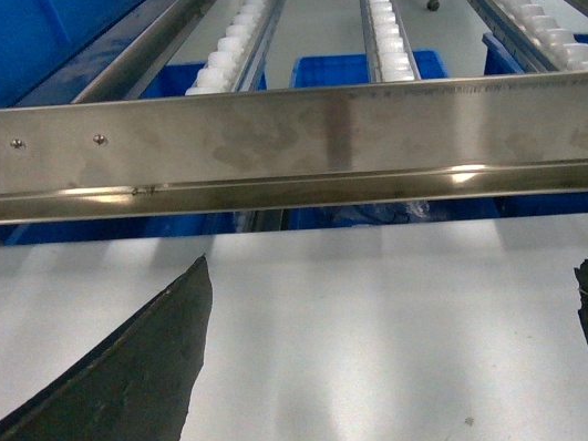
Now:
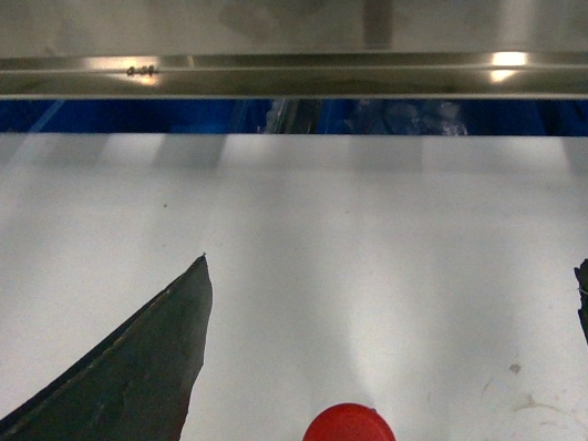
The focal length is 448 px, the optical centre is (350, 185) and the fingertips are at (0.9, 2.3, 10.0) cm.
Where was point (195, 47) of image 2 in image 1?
[192, 176]
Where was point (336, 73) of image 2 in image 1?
[305, 186]
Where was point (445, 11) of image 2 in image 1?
[392, 142]
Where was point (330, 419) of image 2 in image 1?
out of view
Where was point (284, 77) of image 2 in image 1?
[264, 192]
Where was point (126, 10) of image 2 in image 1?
[139, 153]
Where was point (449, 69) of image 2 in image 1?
[396, 180]
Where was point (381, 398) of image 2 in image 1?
out of view
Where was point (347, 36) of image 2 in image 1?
[313, 162]
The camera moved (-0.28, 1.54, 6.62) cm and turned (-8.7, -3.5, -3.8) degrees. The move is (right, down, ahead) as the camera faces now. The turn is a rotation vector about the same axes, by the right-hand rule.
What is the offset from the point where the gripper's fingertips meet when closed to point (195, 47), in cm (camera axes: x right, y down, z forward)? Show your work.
Same point in image 1: (192, 176)
Lens distortion: small
With the camera's turn undone = (192, 176) rotated by (8.7, 3.5, 3.8) degrees = (223, 98)
Disparity in y = 98 − 47 = 51 px
Pixels from centre = 98 − 185 = -87 px
Depth = (focal length × move down − pixels from centre × move ahead) / disparity = (448 × 1.54 − (-87) × 6.62) / 51 = (689.92 − (-575.94)) / 51 = 1265.86 / 51 = 24.8 cm
Right of the camera ≈ -8.7 cm
Down from the camera ≈ -7.8 cm
From the fingertips = (right, down, depth) − fingertips = (-8.7, -7.8, 24.8) − (0.9, 2.3, 10.0) = (-9.6, -10.1, 14.8) cm
Would the fingertips close on that exact spot? no
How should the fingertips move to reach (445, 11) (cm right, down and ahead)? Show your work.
Same point in image 1: (392, 142)
Lens distortion: small
With the camera's turn undone = (392, 142) rotated by (8.7, 3.5, 3.8) degrees = (426, 75)
Disparity in y = 75 − 11 = 64 px
Pixels from centre = 75 − 185 = -110 px
Depth = (focal length × move down − pixels from centre × move ahead) / disparity = (448 × 1.54 − (-110) × 6.62) / 64 = (689.92 − (-728.2)) / 64 = 1418.12 / 64 = 22.2 cm
Right of the camera = (x − centre x) × depth / focal length = (445 − 350) × 22.2 / 448 = 4.7 cm
Down from the camera = (y − centre y) × depth / focal length = (11 − 185) × 22.2 / 448 = -8.6 cm
From the fingertips = (right, down, depth) − fingertips = (4.7, -8.6, 22.2) − (0.9, 2.3, 10.0) = (3.8, -10.9, 12.2) cm
Would the fingertips close on that exact spot? no
